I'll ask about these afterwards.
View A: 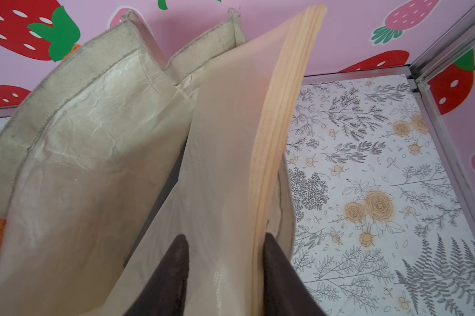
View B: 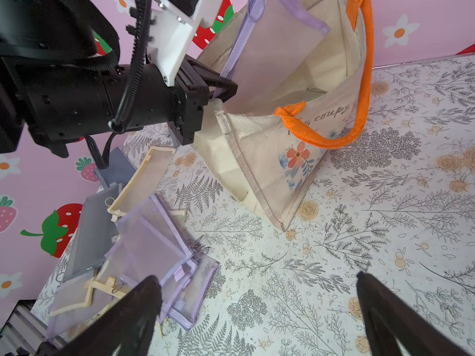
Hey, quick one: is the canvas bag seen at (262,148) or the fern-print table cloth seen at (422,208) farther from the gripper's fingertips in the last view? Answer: fern-print table cloth
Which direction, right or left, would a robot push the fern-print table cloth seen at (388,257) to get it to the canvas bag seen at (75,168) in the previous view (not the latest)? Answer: left
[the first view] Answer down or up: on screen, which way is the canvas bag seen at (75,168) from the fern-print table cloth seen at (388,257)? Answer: up
